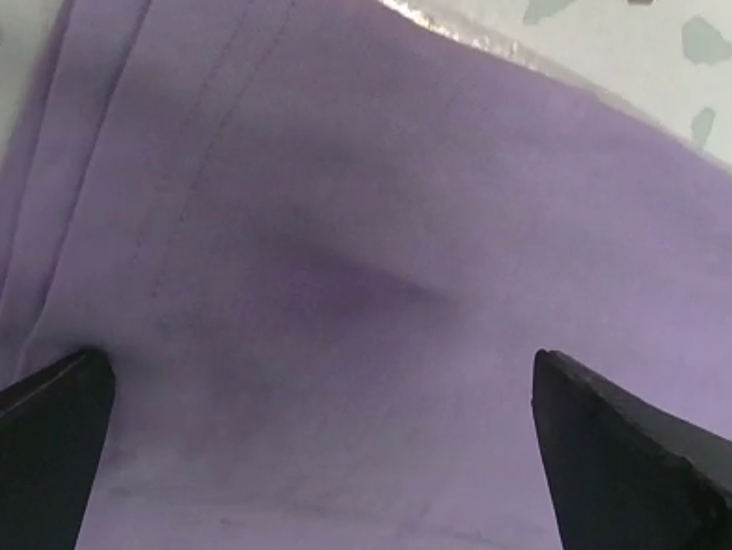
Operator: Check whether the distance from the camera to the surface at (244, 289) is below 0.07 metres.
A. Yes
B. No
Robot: B
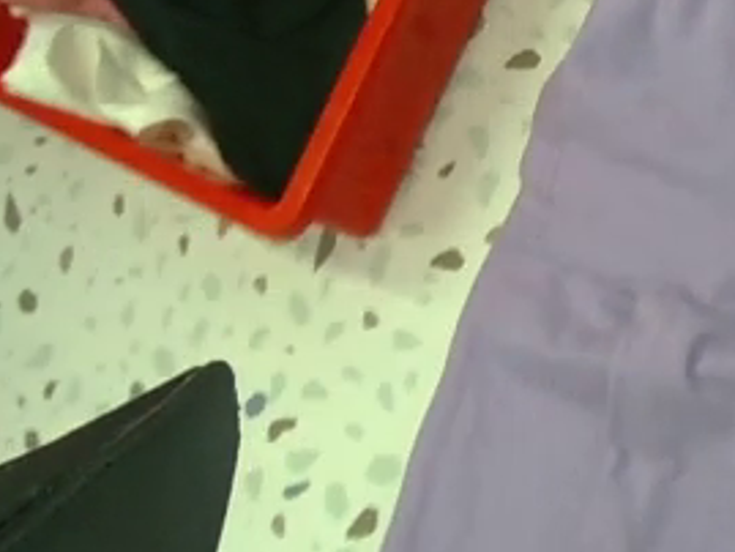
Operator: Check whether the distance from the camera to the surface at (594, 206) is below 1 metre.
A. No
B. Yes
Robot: B
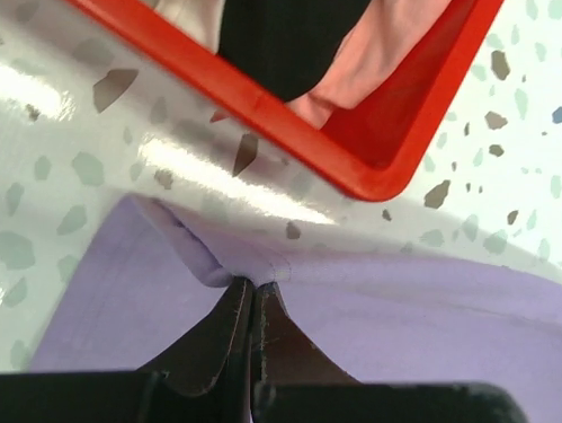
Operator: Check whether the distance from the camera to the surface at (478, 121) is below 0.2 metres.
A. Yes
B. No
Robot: B
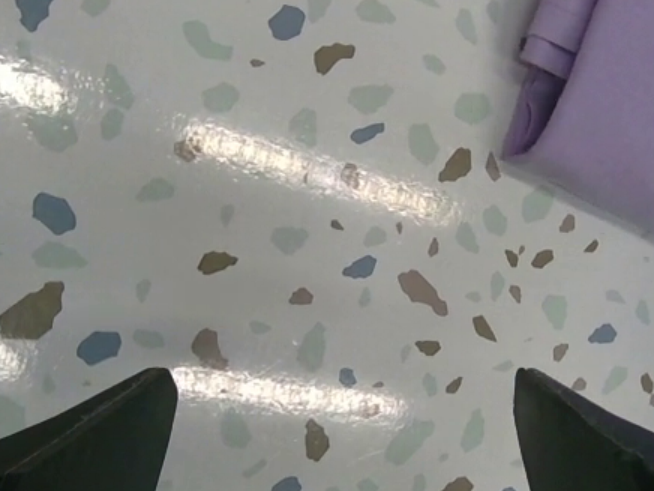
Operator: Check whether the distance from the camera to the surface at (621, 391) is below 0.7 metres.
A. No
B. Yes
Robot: B
